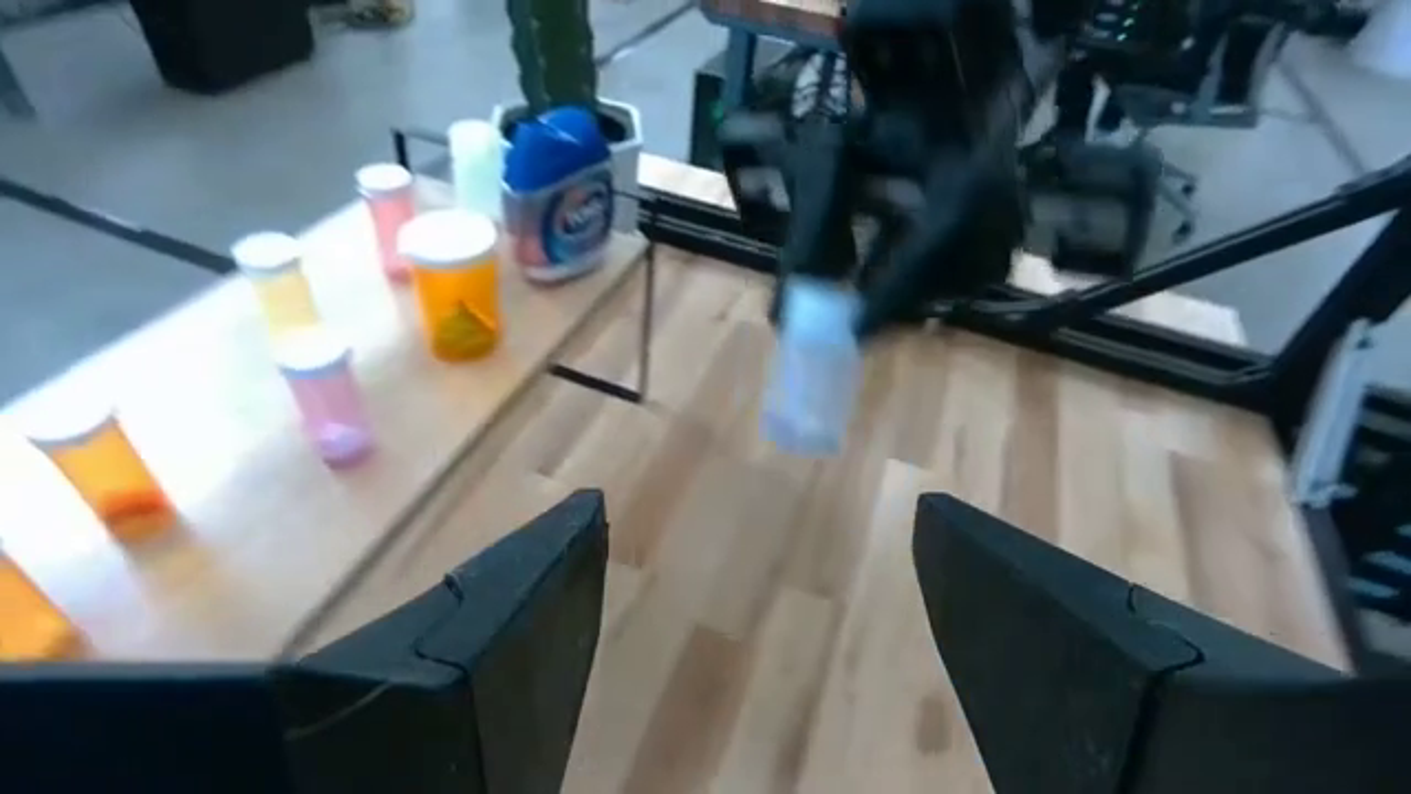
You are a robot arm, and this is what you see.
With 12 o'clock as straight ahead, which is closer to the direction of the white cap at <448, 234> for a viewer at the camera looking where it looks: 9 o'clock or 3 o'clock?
9 o'clock
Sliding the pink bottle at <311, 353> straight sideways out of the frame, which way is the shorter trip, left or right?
left
